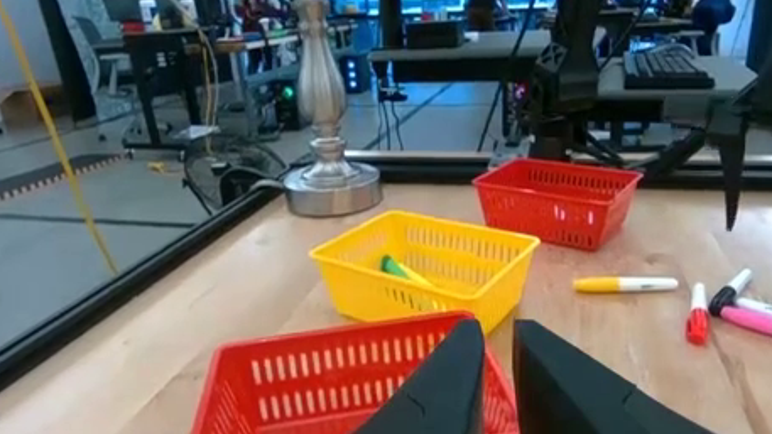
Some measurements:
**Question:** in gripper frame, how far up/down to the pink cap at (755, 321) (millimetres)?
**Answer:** The up/down offset of the pink cap at (755, 321) from the tool axis, in the gripper's own frame, is 139 millimetres down.

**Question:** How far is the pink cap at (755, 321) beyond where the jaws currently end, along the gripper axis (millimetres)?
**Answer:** Moving straight along its axis, the tool tip reaches the level of the pink cap at (755, 321) after 268 millimetres.

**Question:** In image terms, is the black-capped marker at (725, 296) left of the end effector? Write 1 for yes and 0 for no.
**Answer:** 0

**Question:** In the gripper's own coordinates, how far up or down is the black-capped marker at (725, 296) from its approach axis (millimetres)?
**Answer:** The up/down move of the end effector in its own frame that lines it up with the black-capped marker at (725, 296) is 134 millimetres down.

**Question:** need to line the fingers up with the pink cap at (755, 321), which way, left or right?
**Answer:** To reach the pink cap at (755, 321), the hand has to go right.

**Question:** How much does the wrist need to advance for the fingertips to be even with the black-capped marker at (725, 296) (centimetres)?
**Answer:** Along the gripper's pointing direction, the black-capped marker at (725, 296) lies ahead of the fingertips by 30.2 centimetres.

